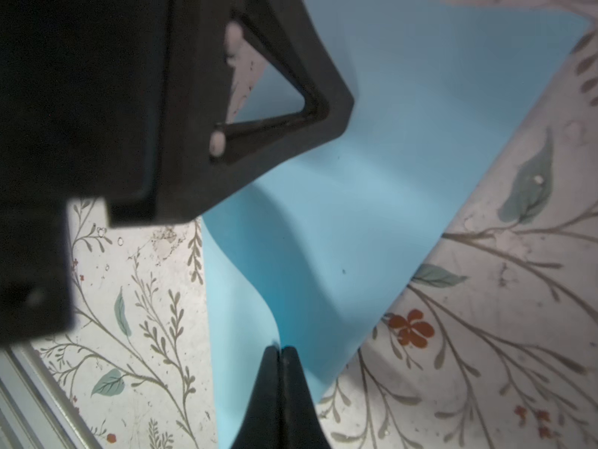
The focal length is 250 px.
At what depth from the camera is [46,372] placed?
0.175m

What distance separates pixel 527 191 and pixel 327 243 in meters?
0.074

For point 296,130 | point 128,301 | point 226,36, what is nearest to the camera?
point 226,36

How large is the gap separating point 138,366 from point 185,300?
0.180 feet

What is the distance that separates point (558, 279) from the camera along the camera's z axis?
9.3 centimetres

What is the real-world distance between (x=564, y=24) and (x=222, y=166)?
12.3cm

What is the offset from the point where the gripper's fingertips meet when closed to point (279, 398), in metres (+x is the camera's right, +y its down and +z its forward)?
(0.002, -0.003, -0.024)

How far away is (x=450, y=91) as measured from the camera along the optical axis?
98 mm

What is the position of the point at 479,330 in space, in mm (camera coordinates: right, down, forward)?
(68, 37, 100)

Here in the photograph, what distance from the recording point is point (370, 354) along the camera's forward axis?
11.1 cm

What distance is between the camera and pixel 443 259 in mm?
102

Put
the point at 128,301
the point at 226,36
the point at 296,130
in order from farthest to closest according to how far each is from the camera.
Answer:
1. the point at 128,301
2. the point at 296,130
3. the point at 226,36

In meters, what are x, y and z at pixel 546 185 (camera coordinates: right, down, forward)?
(0.086, -0.013, 0.093)

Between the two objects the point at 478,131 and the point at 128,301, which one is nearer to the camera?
the point at 478,131

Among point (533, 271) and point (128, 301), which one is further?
point (128, 301)

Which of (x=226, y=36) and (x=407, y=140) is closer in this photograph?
(x=226, y=36)

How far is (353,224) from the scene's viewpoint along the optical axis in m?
0.109

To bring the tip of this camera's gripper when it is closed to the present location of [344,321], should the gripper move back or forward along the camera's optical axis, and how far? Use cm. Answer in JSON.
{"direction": "forward", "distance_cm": 1.7}

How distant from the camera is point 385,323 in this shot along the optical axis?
10.9cm

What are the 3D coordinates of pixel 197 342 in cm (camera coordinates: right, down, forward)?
(-5.6, 6.0, 13.6)

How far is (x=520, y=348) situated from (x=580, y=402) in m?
0.022

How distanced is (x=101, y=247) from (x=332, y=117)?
0.527ft

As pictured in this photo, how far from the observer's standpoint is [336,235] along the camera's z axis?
0.111 meters

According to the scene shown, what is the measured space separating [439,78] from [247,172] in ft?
0.273

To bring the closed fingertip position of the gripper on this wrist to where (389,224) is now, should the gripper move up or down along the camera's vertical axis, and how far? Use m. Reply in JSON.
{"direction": "up", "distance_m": 0.048}

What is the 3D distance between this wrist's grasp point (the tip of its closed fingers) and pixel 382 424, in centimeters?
5.5

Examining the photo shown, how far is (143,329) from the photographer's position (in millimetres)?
146
